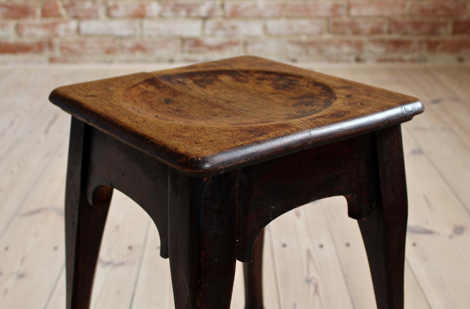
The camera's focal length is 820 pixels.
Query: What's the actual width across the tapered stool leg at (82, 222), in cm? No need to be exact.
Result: Around 5 centimetres.
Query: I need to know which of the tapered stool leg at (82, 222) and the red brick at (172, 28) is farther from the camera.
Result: The red brick.
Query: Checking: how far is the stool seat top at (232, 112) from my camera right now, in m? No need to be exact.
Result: Around 1.03 metres.
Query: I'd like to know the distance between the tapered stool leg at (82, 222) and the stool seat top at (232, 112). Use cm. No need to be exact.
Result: Around 25 centimetres.
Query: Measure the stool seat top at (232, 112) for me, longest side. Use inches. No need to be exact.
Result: Around 18 inches.
